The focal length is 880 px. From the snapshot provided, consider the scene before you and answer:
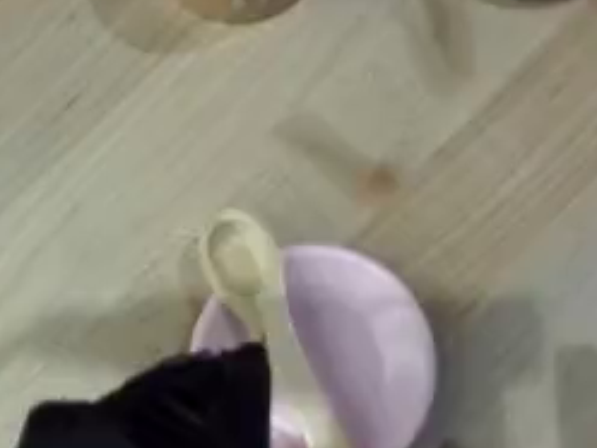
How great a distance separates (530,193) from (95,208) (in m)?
0.150

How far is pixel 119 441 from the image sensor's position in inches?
5.30

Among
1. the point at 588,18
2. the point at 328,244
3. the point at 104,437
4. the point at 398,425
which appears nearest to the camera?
the point at 104,437

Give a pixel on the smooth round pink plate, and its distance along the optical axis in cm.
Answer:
(357, 352), 28.7 cm

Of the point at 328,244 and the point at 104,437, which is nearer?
the point at 104,437

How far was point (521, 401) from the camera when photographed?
29.2cm

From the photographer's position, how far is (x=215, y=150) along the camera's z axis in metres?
0.306

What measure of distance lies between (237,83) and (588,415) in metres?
0.165

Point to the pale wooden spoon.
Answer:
[285, 372]

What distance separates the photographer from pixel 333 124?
1.021 ft

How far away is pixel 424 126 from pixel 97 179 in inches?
4.54

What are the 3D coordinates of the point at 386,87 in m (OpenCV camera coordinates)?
(0.031, -0.047, 0.315)

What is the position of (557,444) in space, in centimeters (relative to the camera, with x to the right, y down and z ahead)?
(8.6, 7.3, 28.9)

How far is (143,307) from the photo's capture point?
11.46 inches

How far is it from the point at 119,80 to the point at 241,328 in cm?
9.8

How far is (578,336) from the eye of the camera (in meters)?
0.298

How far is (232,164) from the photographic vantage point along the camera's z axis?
0.305 meters

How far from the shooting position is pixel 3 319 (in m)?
0.287
